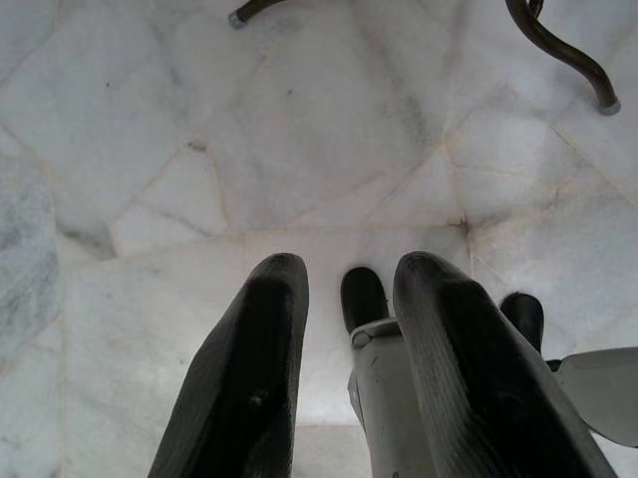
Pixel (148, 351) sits 27 in from the camera.
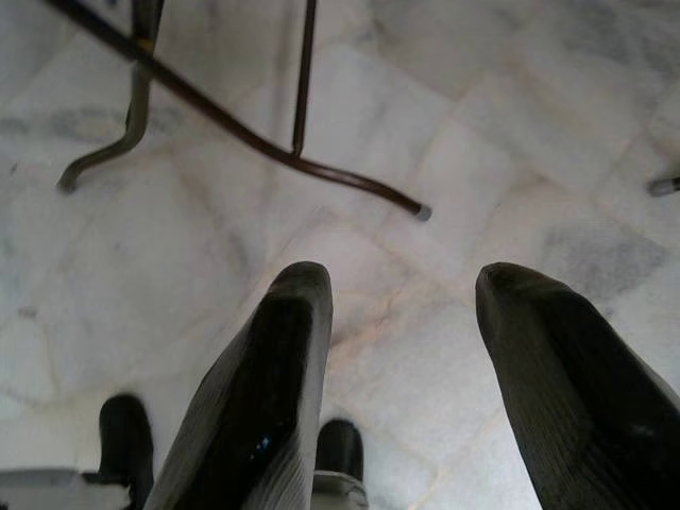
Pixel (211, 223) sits 29 in from the camera.
